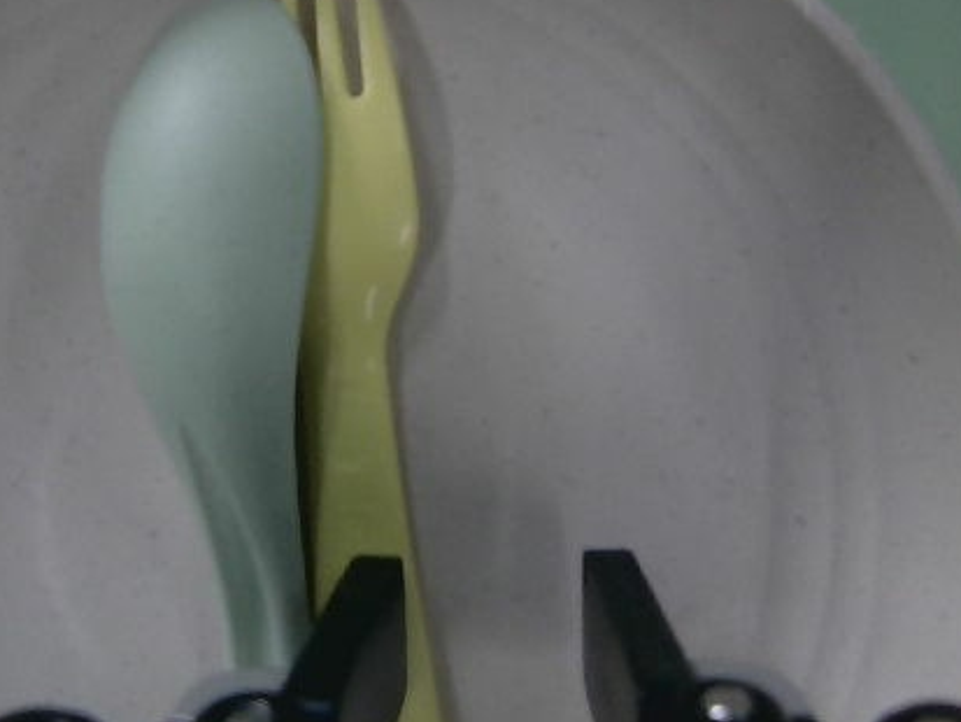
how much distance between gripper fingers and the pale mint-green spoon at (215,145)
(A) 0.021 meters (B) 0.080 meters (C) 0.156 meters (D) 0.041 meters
B
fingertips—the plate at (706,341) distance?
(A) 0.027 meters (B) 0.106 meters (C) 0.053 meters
C
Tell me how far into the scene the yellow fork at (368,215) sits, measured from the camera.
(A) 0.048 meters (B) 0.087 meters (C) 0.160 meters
C
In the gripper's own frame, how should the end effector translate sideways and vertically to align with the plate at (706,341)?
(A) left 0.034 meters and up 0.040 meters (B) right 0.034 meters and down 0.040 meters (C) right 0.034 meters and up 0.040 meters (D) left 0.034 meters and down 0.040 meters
C
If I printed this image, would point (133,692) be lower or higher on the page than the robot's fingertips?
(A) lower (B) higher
A
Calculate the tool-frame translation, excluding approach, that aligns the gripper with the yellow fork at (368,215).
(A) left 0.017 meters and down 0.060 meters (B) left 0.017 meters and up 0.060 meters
B
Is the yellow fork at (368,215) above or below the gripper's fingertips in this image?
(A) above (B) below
A
